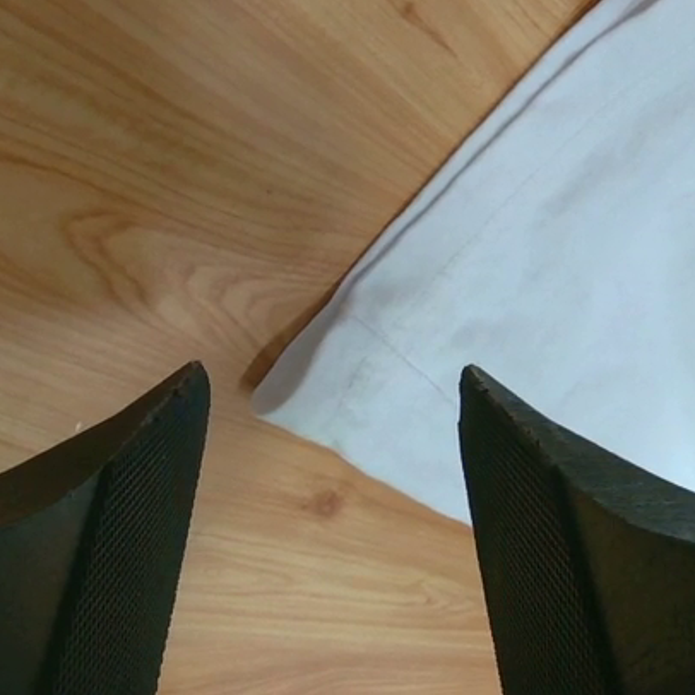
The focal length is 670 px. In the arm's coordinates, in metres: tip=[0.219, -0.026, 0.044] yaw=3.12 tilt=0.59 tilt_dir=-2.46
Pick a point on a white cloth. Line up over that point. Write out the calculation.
White cloth: at (601, 243)
Spot straight below the gripper: (266, 307)
Error right in the image ≈ 0.124 m
Error up in the image ≈ -0.005 m (measured parallel to the ground, though from here the point appears above the landing spot)
Image right, in the arm's axes = (cos(yaw), sin(yaw)) = (cos(3.12), sin(3.12)) = (-1.000, 0.022)
Image up, in the arm's axes = (-sin(yaw), cos(yaw)) = (-0.022, -1.000)
Move = error right * image right + error up * image up = 0.124 * (-1.000, 0.022) + (-0.005) * (-0.022, -1.000) = (-0.124, 0.008) m
Goal = tip + move = (0.219, -0.026) + (-0.124, 0.008) = (0.095, -0.018) m
Distance to move = sqrt((-0.124)^2 + 0.008^2) = 0.124 m
Lined up to begin with (within 0.02 m)? 0.124 >= 0.02, so no
